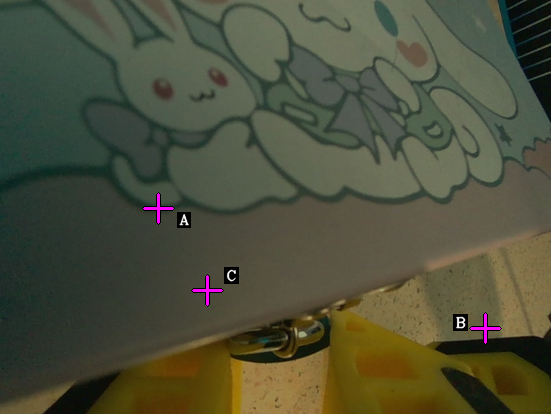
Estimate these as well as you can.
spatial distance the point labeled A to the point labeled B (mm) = 328
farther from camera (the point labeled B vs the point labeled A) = point labeled B
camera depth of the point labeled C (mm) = 44
